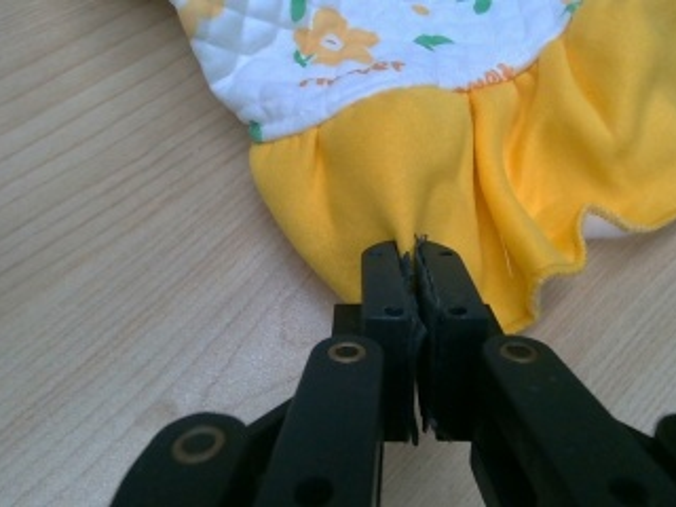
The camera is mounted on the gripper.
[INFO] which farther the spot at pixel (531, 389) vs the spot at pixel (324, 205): The spot at pixel (324, 205)
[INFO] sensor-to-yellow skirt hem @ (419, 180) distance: 10.7 cm
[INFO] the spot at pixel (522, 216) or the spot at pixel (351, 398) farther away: The spot at pixel (522, 216)
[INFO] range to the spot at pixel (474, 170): 12.7 cm
